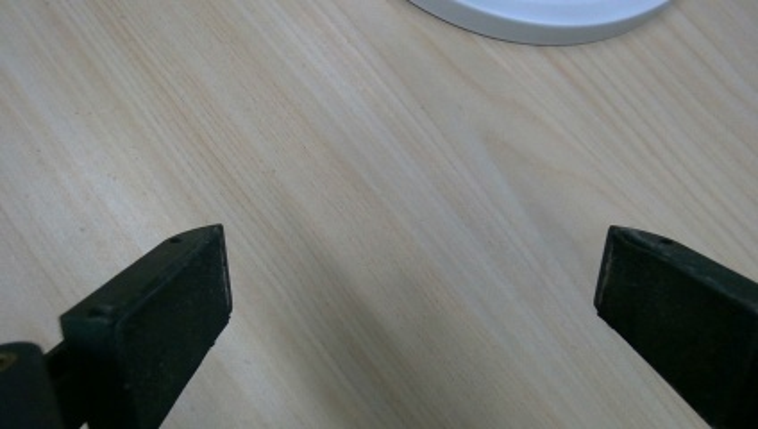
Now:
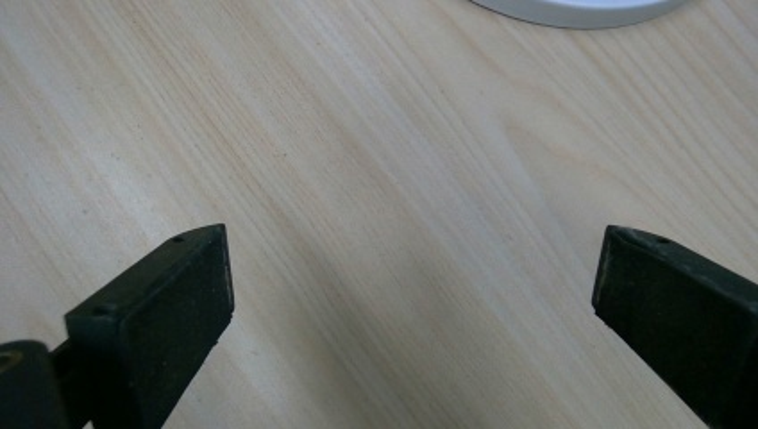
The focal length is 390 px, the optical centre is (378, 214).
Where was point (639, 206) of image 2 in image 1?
[614, 211]
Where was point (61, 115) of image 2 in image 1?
[60, 138]
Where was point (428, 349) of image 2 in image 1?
[414, 354]
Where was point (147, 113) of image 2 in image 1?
[142, 135]
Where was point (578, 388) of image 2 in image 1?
[562, 389]
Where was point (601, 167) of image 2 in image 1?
[577, 174]
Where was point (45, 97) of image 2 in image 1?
[45, 122]
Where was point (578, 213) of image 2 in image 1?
[556, 219]
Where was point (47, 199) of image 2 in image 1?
[46, 218]
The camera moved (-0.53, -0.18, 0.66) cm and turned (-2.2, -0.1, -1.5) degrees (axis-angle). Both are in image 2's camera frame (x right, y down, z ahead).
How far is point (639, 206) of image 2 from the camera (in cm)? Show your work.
Same point in image 1: (614, 211)
Lens distortion: small
With the camera's turn undone = (614, 211) rotated by (2.2, 0.1, 1.5) degrees = (615, 202)
Disparity in x = 615 - 639 = -24 px
Pixels from centre = 615 - 378 = 237 px
Depth = (focal length * move right - pixels from centre * move ahead) / disparity = (390 * (-0.53) - 237 * 0.66) / (-24) = (-206.7 - 156.42) / (-24) = -363.12 / (-24) = 15.1 cm
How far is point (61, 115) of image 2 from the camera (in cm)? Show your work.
Same point in image 1: (60, 138)
Lens distortion: small
With the camera's turn undone = (60, 138) rotated by (2.2, 0.1, 1.5) degrees = (61, 114)
Disparity in y = 114 - 115 = -1 px, too small to triangulate
Estimated depth: about 13.7 cm
